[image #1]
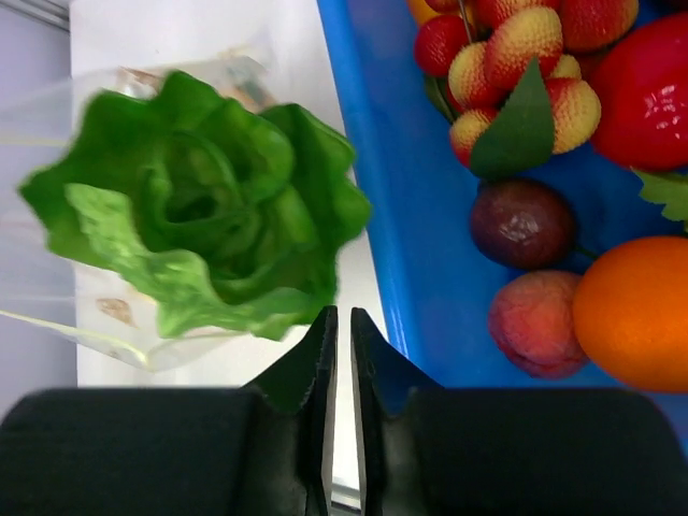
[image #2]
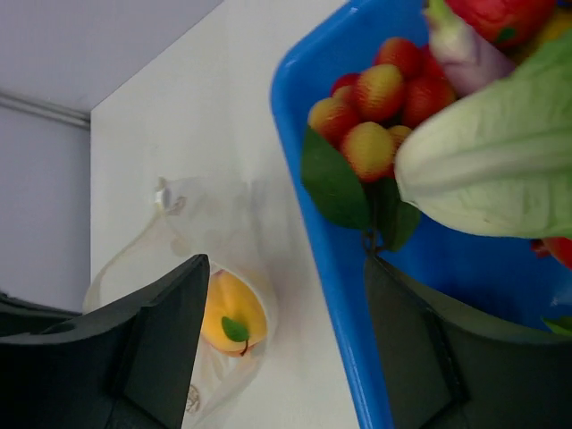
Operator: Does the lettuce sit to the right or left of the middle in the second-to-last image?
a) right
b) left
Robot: b)
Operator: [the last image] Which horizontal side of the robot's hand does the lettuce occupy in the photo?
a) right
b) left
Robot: a)
